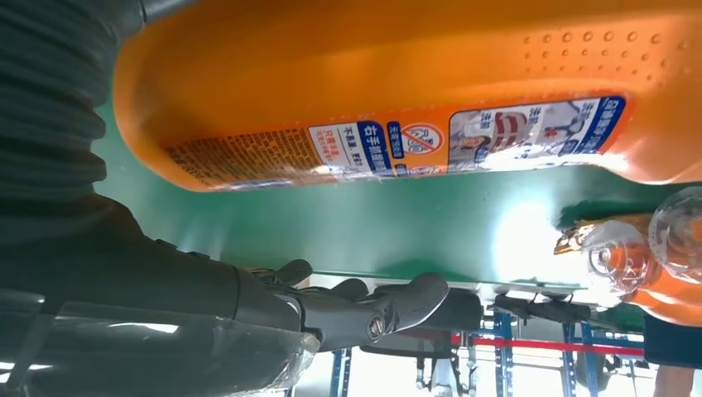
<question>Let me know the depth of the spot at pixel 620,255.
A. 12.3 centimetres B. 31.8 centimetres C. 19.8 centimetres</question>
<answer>B</answer>
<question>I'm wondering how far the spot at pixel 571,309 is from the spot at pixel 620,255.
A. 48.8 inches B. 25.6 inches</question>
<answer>B</answer>
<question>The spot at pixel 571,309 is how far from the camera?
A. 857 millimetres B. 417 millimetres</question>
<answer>A</answer>
